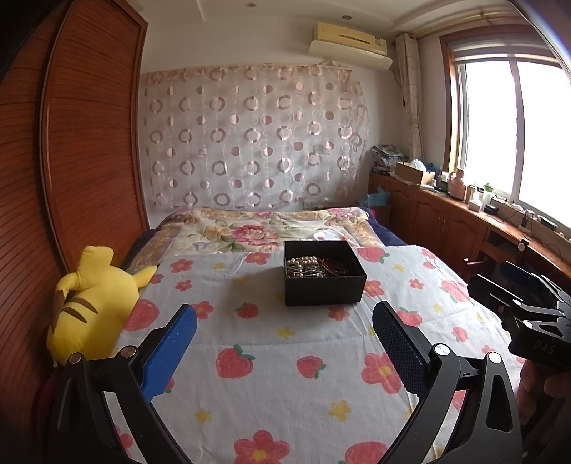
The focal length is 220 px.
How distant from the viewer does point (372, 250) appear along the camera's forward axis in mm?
518

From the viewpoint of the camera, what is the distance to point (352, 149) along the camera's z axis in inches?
82.21

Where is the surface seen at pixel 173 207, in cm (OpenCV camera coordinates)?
(-116.5, -36.5, 206.5)

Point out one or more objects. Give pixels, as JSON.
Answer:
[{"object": "black box", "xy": [324, 273]}]

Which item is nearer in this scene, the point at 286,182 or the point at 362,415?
the point at 362,415

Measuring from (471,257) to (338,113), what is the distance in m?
1.78

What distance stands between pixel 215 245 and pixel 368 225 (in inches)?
36.67

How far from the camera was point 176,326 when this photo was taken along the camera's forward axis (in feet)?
0.28

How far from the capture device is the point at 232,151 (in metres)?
1.94

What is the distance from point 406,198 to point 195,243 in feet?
5.63

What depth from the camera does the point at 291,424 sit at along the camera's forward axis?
0.17 meters

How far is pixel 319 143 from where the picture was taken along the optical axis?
203.1 cm

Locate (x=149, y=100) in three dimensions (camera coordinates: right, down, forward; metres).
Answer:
(-1.346, -1.414, 1.517)

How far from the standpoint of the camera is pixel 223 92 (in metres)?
1.66

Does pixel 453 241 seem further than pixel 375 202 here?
No

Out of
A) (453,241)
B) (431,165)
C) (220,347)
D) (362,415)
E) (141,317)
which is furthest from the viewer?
(431,165)

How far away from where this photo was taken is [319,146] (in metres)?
2.05

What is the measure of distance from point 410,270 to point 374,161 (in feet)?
7.01
